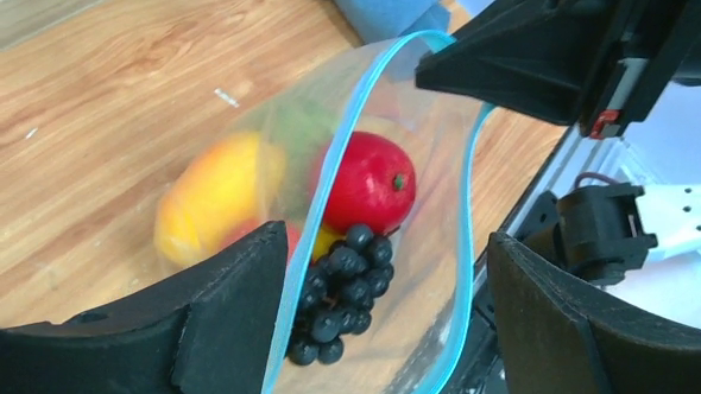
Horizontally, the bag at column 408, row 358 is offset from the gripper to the right.
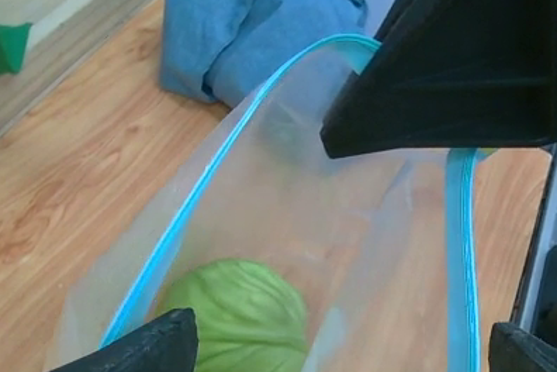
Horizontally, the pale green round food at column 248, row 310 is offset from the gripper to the left.
